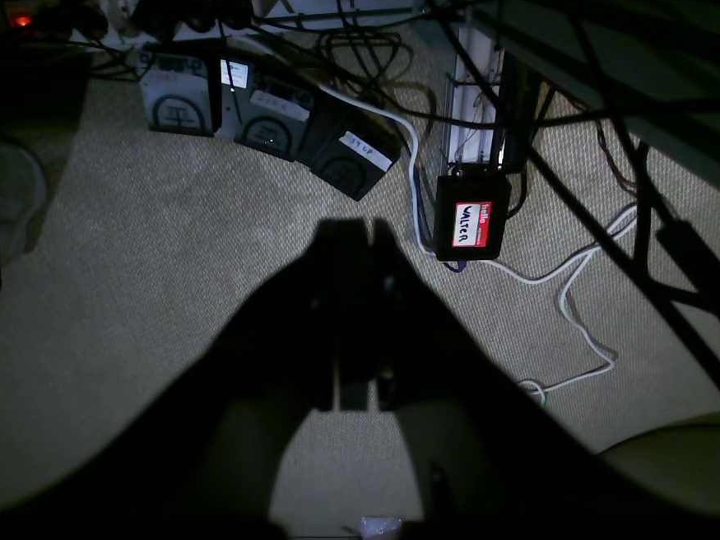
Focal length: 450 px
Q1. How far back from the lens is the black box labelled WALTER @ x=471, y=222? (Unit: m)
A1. Seen from the camera, the black box labelled WALTER @ x=471, y=222 lies at a depth of 0.678 metres.

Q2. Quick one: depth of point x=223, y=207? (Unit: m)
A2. In this image, the depth of point x=223, y=207 is roughly 0.738 metres.

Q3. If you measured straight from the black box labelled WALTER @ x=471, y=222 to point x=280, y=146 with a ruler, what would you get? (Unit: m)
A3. The straight-line distance between the black box labelled WALTER @ x=471, y=222 and point x=280, y=146 is 0.306 metres.

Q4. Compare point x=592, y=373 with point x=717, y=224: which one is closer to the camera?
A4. Comparing how far point x=592, y=373 and point x=717, y=224 are from the camera, the nearer is point x=717, y=224.

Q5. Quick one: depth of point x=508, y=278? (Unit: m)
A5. The distance between the camera and point x=508, y=278 comes out to 0.852 metres.

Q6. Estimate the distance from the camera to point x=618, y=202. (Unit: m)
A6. In this image, the depth of point x=618, y=202 is roughly 0.770 metres.

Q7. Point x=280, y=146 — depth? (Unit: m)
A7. The camera is separated from point x=280, y=146 by 0.655 metres.

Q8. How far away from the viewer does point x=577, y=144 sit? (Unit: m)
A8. From the lens, point x=577, y=144 is about 0.715 metres away.

